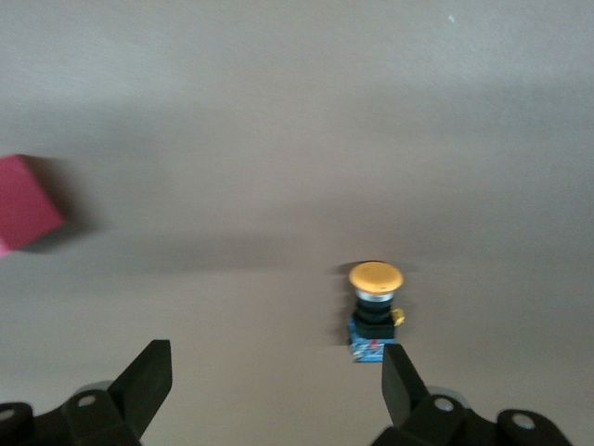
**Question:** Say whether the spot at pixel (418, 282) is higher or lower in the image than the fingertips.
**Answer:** In the image, the spot at pixel (418, 282) appears higher than the fingertips.

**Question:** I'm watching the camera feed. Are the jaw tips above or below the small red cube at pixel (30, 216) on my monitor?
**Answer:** The jaw tips appear below the small red cube at pixel (30, 216) in the photo.

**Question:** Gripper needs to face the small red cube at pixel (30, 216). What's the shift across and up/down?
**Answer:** 17.9 centimetres to the left and 6.2 centimetres up in the gripper's own frame.

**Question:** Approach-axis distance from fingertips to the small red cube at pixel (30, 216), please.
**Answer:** 9.2 centimetres along the approach axis.

